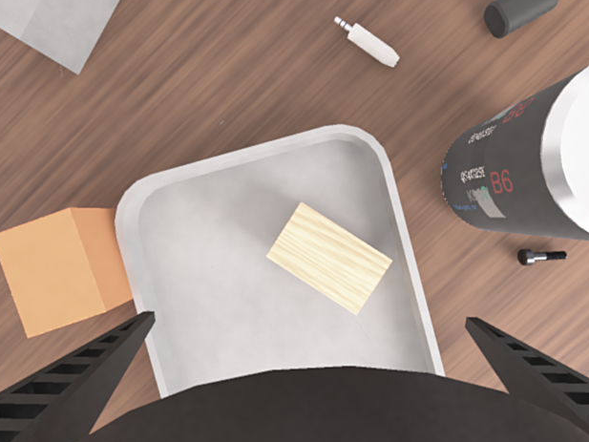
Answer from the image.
Operator: At what distance from the camera does the can at (533, 164) appear? I need it in m.
Robot: about 0.138 m
Operator: Range to the plug at (369, 43)? I need it in m.
Robot: about 0.228 m
Operator: Distance of the tray at (249, 300) from the lens? I need it in m.
Robot: about 0.242 m
Operator: What's the distance to the bolt at (530, 256) from the camera position? I need it in m.
Robot: about 0.225 m
Operator: I need the actual distance from pixel (112, 112) to the can at (533, 164), not the on-screen one. I need it in m.
Robot: about 0.256 m
Operator: If you measured from the camera, would pixel (515, 148) or the block at (328, 258) be closer?
Robot: pixel (515, 148)
